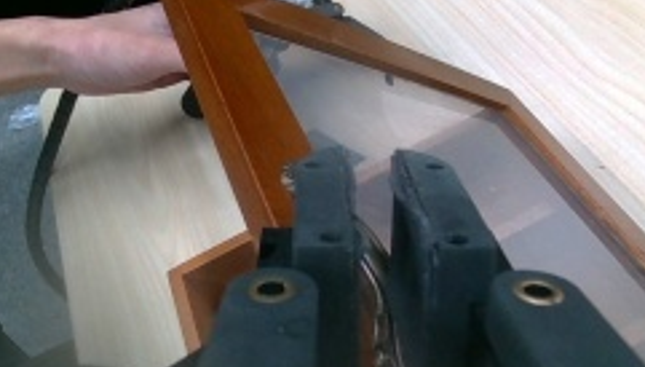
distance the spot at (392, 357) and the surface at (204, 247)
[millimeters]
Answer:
289
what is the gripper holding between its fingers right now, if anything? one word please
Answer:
nothing
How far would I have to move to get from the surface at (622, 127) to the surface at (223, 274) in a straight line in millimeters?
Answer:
245
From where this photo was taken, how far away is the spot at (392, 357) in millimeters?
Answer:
98
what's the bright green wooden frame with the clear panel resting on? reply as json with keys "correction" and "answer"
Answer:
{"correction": "the wooden frame is reddish brown, not bright green", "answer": "a pale wood-grain surface"}
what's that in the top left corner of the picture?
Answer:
it's a person's bare hand and forearm.
